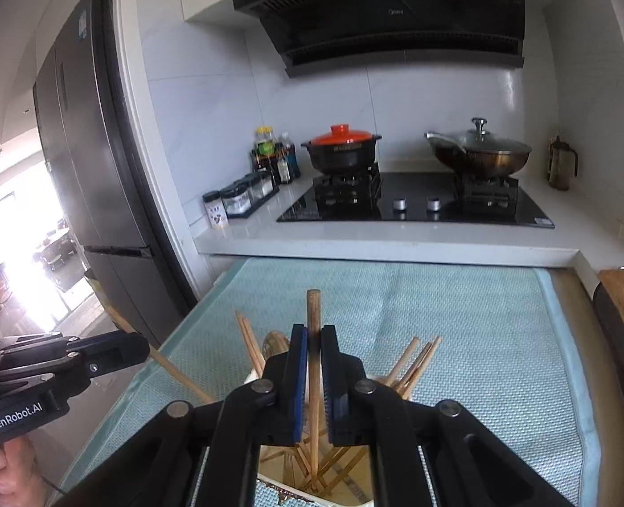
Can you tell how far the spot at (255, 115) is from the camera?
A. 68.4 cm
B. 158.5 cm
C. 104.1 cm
C
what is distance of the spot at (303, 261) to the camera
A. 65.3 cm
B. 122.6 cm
A
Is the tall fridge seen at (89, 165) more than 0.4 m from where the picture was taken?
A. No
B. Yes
B
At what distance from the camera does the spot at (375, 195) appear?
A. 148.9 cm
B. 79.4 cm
B
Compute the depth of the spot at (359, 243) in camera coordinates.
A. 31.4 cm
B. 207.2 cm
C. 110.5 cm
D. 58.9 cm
D
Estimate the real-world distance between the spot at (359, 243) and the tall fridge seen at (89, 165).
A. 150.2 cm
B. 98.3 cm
B
